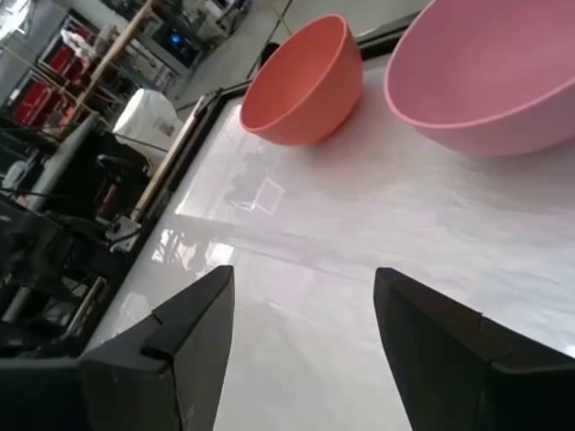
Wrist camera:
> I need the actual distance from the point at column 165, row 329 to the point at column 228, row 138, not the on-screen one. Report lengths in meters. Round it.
roughly 0.58 m
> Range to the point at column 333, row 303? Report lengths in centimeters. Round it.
roughly 30 cm
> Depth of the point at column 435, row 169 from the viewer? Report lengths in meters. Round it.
roughly 0.31 m
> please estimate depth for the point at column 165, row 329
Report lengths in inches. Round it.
roughly 3 in
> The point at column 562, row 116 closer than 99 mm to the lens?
nope
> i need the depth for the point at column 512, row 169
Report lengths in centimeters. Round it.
roughly 26 cm
